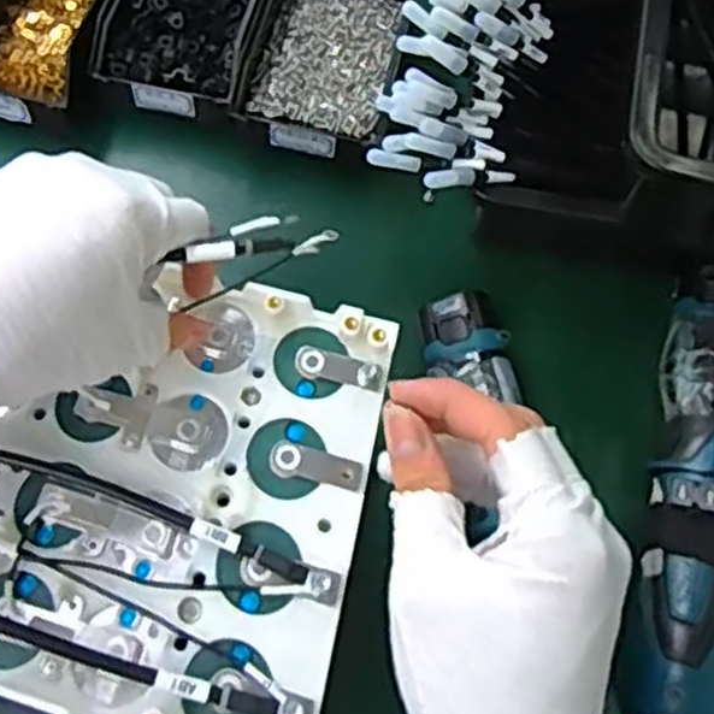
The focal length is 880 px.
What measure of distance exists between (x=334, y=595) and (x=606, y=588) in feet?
0.322

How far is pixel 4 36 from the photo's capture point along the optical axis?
0.596 metres

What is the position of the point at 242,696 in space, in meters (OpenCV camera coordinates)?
(-0.043, 0.114, 0.338)

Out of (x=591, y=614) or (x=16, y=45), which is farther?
(x=16, y=45)

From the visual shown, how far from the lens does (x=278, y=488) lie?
370mm

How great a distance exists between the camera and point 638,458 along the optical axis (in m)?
0.537

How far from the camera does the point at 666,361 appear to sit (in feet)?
1.772

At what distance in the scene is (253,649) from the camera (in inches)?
13.76

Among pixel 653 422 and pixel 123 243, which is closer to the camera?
pixel 123 243

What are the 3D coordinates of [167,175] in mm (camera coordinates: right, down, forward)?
(-135, -129, 598)

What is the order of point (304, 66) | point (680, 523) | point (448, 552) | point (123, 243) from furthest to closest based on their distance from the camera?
point (304, 66), point (680, 523), point (448, 552), point (123, 243)

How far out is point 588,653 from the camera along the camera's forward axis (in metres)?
0.318

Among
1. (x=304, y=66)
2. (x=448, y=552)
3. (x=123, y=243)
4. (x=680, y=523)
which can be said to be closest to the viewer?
(x=123, y=243)

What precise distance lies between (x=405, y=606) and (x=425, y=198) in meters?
0.325

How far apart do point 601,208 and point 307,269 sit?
0.668ft

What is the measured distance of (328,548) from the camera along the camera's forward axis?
363mm

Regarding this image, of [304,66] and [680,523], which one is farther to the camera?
[304,66]

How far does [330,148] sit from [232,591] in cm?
30.7

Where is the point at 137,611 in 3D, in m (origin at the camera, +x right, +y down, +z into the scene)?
(-0.085, 0.092, 0.350)

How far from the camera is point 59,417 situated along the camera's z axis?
0.367 m

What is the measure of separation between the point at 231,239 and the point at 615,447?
0.296m

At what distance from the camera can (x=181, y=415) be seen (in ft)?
1.238

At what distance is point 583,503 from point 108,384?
19.2 centimetres
